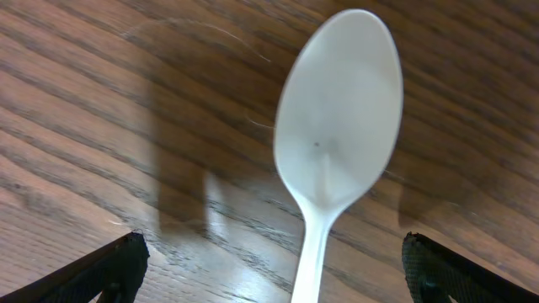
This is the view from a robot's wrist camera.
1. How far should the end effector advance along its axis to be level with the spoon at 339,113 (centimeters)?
1.7 cm
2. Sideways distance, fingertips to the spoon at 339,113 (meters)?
right 0.024 m
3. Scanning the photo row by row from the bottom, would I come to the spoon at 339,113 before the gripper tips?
no
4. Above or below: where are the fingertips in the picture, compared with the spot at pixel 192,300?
above
